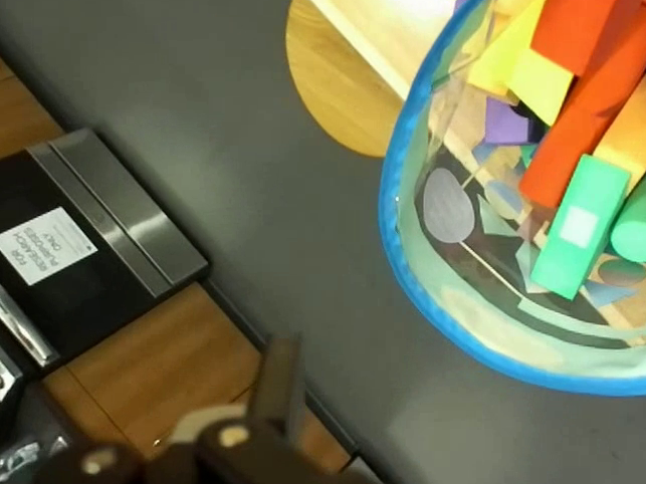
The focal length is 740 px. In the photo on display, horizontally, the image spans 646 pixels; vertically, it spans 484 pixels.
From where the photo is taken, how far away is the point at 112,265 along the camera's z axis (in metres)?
2.628

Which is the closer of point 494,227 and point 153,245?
point 494,227

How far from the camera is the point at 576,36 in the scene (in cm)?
39.7

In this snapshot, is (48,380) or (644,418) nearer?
(644,418)

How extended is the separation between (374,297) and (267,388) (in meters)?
2.354

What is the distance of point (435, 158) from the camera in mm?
549

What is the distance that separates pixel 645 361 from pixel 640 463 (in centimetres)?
191.5

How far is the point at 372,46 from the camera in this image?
0.798 metres

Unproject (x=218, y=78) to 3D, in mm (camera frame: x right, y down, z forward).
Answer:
(-331, -522, 2426)

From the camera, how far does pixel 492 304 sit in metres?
0.547

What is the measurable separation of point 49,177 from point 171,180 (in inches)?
16.48

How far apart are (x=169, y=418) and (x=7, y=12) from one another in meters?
1.649

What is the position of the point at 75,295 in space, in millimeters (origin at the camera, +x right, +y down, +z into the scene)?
(-817, 181, 2501)

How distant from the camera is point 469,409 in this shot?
2442 millimetres

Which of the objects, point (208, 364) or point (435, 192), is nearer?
point (435, 192)

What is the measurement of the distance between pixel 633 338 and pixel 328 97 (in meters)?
0.865

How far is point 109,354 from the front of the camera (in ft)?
8.322

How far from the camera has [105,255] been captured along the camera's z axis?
263.9 centimetres

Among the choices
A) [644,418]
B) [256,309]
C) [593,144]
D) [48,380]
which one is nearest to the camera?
[593,144]

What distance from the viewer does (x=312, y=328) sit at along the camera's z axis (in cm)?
274.6

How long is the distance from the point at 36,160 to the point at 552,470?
207.4cm

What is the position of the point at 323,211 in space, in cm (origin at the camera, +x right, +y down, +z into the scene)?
(0.3, -9.9, 242.9)

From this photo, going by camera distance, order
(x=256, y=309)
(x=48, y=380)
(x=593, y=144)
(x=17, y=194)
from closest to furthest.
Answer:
(x=593, y=144)
(x=48, y=380)
(x=17, y=194)
(x=256, y=309)
